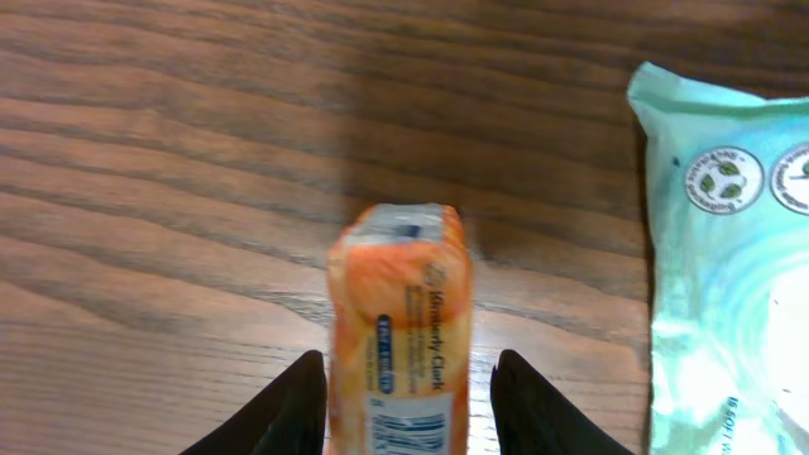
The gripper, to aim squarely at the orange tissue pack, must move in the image up.
